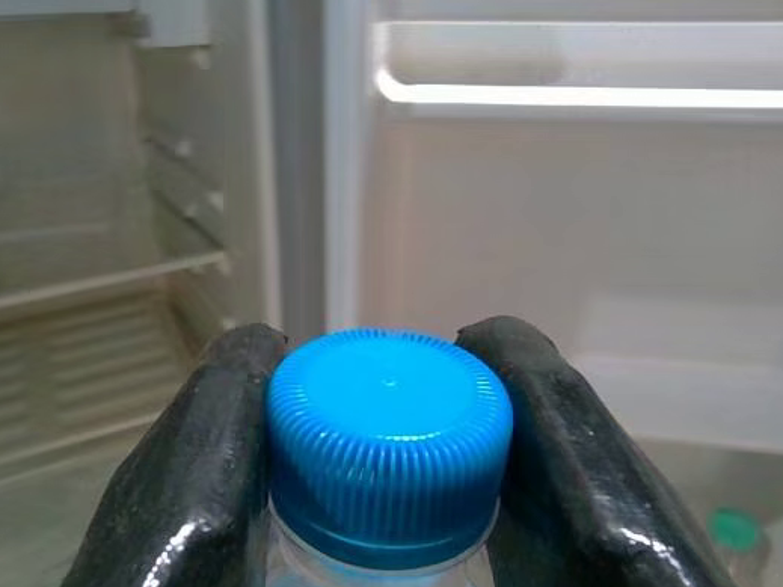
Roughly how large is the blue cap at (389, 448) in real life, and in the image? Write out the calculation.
True size ≈ 3.1 cm
Opposite edges: (389, 331), (389, 569)
Size in the image = 569 - 331 = 238 px
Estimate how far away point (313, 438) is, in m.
0.068
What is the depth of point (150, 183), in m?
0.755
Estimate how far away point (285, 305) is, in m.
0.507
